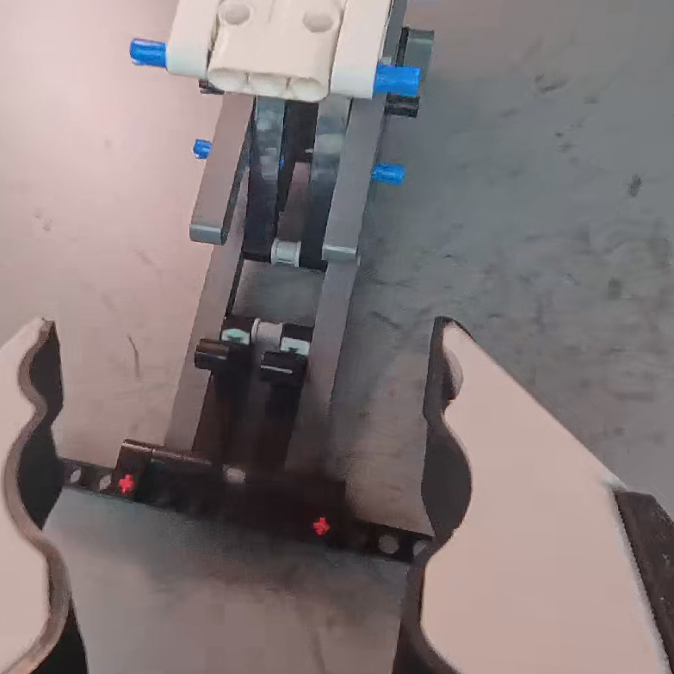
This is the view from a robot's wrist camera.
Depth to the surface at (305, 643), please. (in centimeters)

16.1 centimeters.

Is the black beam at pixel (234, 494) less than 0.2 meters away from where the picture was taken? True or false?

true

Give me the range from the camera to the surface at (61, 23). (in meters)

Depth: 0.250 meters.

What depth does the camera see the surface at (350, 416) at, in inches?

Depth: 7.4 inches.

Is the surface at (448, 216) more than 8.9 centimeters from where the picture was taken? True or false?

true

